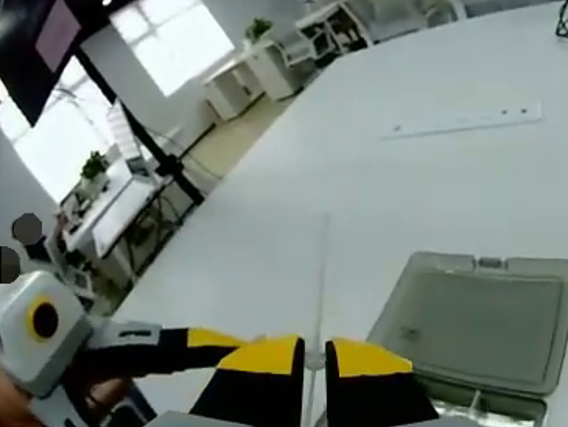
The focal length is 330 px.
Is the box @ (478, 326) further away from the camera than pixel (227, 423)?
yes

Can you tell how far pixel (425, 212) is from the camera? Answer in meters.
0.376 m

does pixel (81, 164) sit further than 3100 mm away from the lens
yes

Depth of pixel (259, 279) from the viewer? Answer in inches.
18.7 in

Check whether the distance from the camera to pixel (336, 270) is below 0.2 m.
no

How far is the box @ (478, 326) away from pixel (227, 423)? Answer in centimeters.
23.4 cm

